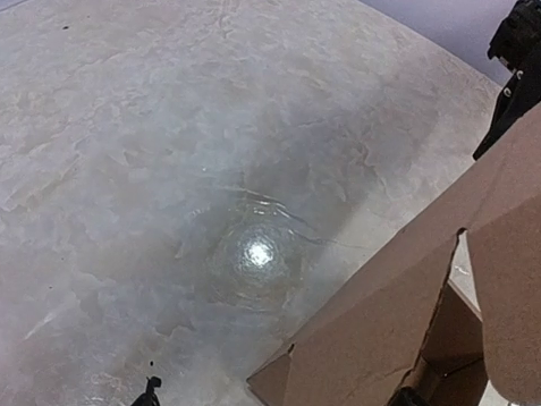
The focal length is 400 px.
Q: What's nearer the camera in this picture, pixel [18, 168] or pixel [439, 137]?
A: Pixel [18, 168] is closest.
Q: When you look at this picture and think about how far things are from the camera, which would you say is nearer, pixel [192, 214] or pixel [305, 14]?
A: Pixel [192, 214] is nearer.
Q: Which has more distance from the camera: pixel [490, 213] or pixel [157, 375]?
A: I think pixel [157, 375].
Q: What is the depth value of pixel [470, 388]?
A: Approximately 204 mm.
